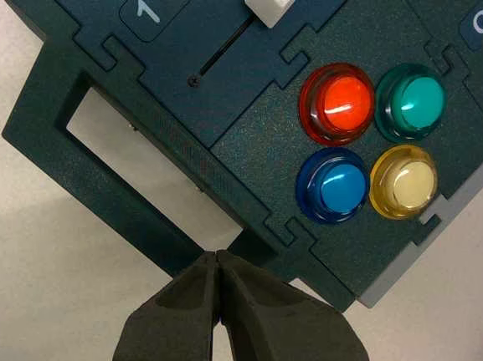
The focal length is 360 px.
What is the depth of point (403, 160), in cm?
15.6
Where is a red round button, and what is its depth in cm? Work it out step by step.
Pixel: (337, 102)
Edges: (336, 63), (336, 145)
Size in pixels = 145 - 63 = 82 px
Real size ≈ 3.3 cm
Distance from the camera = focal length · real size / size in pixels = 360 · 3.3 / 82 = 14.5 cm
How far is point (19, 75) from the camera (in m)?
0.202
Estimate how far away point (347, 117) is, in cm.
14.5
